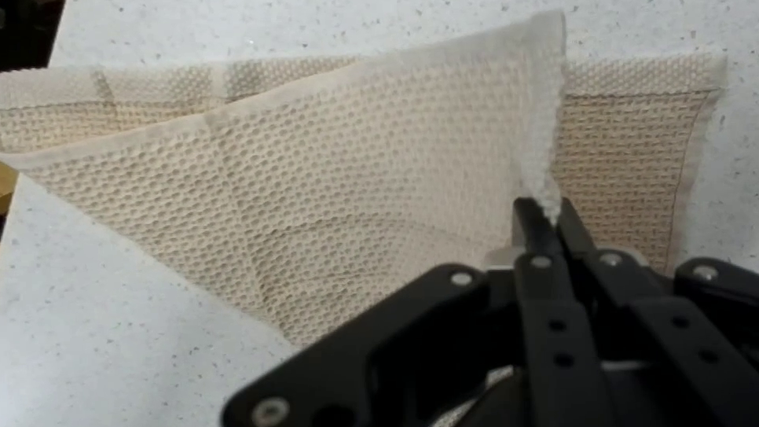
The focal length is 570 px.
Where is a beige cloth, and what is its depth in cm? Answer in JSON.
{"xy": [303, 178], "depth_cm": 27.9}
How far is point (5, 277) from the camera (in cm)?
32.5
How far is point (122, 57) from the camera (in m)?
0.27
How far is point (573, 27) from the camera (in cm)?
24.9
